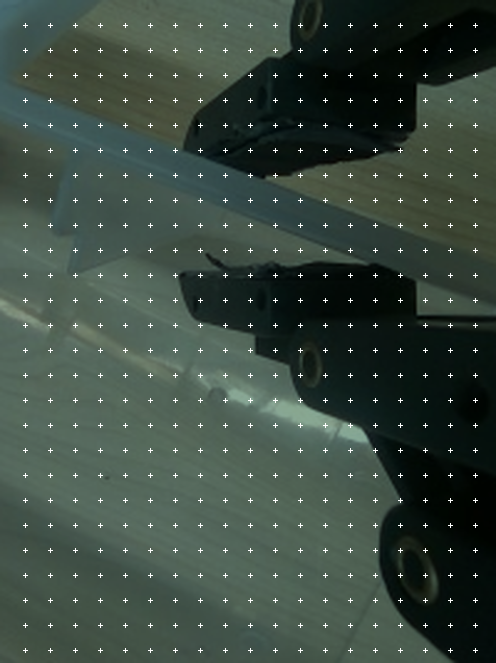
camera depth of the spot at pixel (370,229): 8.2 cm.
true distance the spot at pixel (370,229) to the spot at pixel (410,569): 4.5 cm.
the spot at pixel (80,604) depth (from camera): 21.2 cm.
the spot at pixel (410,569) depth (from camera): 6.5 cm.
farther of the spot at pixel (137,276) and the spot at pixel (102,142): The spot at pixel (137,276).
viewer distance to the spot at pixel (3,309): 18.9 cm.
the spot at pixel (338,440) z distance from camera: 17.8 cm.
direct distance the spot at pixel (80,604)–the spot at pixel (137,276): 12.7 cm.
